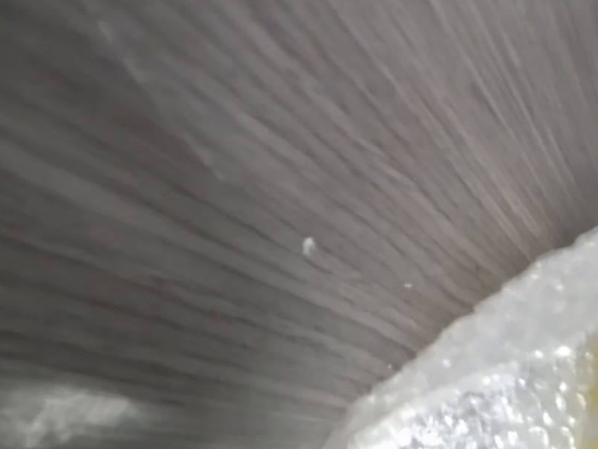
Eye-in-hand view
the grey wood-grain tabletop located at (1, 190) range from camera:
0.060 meters
distance from camera to pixel (317, 419):
0.111 meters
pixel (337, 318) observed depth:
0.104 meters
distant one of pixel (32, 419), pixel (230, 447):
pixel (230, 447)
distance from camera to pixel (12, 274):
0.064 meters
